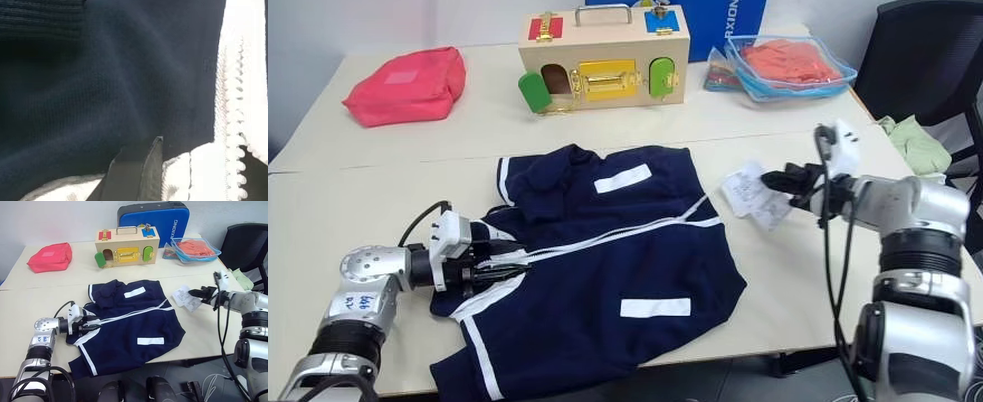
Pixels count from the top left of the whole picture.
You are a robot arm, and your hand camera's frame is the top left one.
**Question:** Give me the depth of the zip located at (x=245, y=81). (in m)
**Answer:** The zip located at (x=245, y=81) sits about 0.107 meters away.

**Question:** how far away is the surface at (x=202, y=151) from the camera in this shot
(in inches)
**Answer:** 3.8 inches.

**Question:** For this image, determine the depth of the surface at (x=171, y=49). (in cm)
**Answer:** Looks like 11.6 centimeters.

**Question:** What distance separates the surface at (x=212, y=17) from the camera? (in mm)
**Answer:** Close to 125 millimeters.

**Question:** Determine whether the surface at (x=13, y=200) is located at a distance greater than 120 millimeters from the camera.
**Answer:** no

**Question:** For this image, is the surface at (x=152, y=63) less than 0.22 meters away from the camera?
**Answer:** yes

